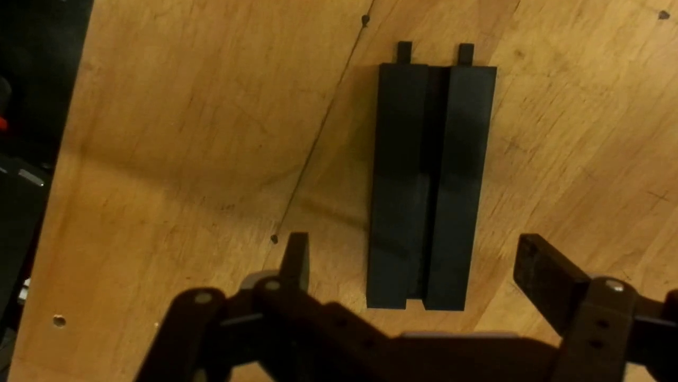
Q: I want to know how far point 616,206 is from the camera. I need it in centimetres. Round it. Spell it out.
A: twenty-five centimetres
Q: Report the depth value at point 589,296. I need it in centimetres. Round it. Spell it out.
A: eleven centimetres
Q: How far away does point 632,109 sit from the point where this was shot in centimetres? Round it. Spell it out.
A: twenty-three centimetres
